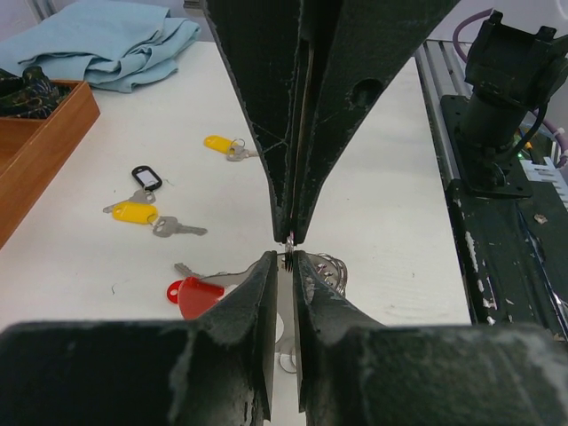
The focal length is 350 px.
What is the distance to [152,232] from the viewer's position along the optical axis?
34.1cm

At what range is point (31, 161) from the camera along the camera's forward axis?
35.5 centimetres

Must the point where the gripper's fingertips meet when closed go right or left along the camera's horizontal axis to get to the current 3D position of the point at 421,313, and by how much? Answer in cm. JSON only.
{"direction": "right", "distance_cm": 11.3}

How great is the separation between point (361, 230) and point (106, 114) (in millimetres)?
379

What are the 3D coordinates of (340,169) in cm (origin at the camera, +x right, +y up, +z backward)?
(6.0, 5.1, -40.6)

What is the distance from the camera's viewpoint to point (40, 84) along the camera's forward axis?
402 millimetres

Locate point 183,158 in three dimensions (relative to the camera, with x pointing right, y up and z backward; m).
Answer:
(-0.127, 0.065, -0.414)

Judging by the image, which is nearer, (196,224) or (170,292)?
(170,292)

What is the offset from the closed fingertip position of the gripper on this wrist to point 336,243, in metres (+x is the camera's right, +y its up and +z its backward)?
(0.048, -0.011, -0.186)

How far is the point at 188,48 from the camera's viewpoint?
0.61 m

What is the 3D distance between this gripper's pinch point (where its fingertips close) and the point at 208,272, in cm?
18.1

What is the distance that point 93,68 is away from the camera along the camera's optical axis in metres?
0.49

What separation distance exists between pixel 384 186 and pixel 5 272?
380 mm

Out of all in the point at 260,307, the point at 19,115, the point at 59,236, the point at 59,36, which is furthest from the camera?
the point at 59,36

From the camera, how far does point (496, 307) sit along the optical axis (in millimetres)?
291

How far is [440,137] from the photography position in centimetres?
44.7

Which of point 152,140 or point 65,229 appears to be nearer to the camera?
point 65,229

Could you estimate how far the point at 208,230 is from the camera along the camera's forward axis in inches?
13.51

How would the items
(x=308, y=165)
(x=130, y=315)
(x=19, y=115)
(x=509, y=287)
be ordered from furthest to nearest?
(x=19, y=115)
(x=509, y=287)
(x=130, y=315)
(x=308, y=165)

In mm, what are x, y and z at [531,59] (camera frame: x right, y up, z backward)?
(222, 141, -315)

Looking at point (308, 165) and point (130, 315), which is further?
point (130, 315)

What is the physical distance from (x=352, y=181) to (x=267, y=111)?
31.1cm

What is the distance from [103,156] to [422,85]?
0.48 meters

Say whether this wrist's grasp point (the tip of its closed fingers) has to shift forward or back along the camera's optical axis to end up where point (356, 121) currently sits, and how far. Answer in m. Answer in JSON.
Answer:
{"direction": "back", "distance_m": 0.055}

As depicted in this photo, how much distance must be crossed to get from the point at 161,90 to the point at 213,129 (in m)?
0.13

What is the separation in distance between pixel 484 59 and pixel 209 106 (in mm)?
341

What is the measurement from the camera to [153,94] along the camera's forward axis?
50.7 cm
